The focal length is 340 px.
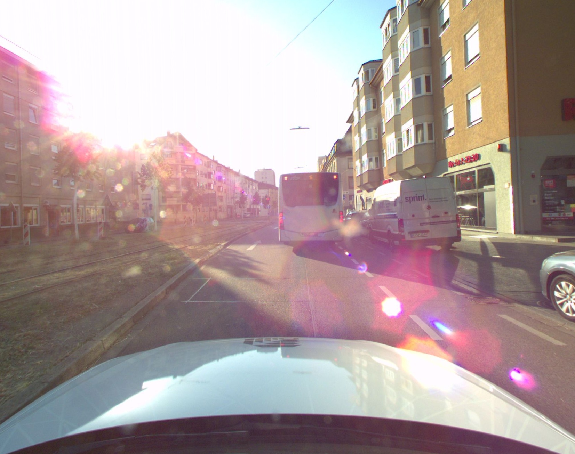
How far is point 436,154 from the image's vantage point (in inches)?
779

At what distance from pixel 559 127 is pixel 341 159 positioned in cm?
4919

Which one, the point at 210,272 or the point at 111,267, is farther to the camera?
the point at 111,267

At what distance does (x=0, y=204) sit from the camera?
24629mm

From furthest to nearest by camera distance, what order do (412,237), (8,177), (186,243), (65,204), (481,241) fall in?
(65,204) > (8,177) > (186,243) > (481,241) > (412,237)

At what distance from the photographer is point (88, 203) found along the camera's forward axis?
3563 cm

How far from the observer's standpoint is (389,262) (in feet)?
33.5

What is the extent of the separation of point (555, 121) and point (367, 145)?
19.7 metres

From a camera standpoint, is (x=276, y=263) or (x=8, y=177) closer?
(x=276, y=263)

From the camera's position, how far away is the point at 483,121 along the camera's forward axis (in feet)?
49.1

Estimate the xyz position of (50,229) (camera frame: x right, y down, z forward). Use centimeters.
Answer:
(-2357, 26, 3221)

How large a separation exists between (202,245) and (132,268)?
5935mm

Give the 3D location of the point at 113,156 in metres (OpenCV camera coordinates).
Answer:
(-21.78, -8.62, 40.39)

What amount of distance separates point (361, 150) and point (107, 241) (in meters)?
26.3

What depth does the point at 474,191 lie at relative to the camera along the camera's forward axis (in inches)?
636

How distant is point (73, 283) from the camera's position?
24.5 ft

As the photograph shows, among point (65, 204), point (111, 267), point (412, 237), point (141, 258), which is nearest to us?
point (111, 267)

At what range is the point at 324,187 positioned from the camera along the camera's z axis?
13.0m

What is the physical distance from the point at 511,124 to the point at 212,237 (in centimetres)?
1635

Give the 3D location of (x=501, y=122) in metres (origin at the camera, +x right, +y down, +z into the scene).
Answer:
(8.44, -4.10, 13.78)

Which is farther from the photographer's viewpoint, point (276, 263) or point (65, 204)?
point (65, 204)

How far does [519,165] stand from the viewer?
13281 mm

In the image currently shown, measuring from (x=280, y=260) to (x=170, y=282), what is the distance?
4598mm
